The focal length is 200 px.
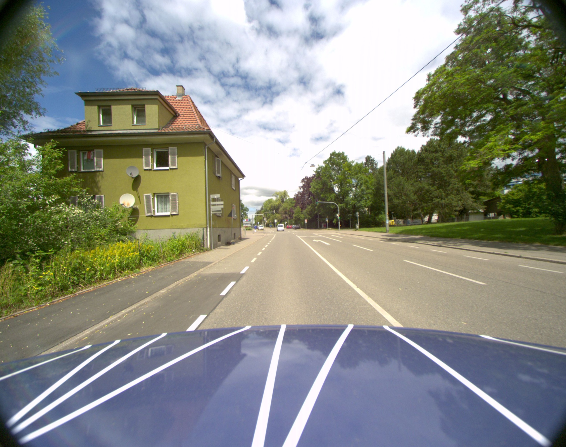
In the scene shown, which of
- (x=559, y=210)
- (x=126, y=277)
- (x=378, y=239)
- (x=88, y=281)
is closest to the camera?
(x=88, y=281)

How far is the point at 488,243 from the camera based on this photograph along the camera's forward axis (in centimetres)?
1186

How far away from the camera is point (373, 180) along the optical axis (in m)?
44.5

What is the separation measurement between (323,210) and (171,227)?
1684 inches

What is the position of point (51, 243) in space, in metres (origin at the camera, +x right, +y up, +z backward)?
(-5.79, -0.45, -4.94)

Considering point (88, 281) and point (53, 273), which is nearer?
point (53, 273)

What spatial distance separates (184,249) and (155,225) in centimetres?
357

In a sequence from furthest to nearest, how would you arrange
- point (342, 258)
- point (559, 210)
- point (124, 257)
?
point (559, 210) > point (342, 258) > point (124, 257)

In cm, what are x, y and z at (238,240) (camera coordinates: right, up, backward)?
(-454, -146, -1983)

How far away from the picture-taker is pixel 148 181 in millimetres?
11771

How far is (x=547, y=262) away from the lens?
707 centimetres

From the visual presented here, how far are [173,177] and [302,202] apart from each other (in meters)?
63.8

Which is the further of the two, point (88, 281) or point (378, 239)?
point (378, 239)

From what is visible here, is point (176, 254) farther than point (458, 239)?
No

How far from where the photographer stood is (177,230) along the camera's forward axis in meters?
11.7

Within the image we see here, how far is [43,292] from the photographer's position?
164 inches

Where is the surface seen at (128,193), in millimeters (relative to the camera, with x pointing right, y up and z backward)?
(-9198, 1906, -11768)

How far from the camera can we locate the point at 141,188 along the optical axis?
11761 millimetres

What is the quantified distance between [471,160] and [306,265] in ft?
40.2

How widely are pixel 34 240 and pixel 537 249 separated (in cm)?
1864

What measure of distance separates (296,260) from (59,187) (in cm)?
804

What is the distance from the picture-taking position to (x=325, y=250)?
12.1 metres

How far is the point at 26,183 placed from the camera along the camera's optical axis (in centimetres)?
491
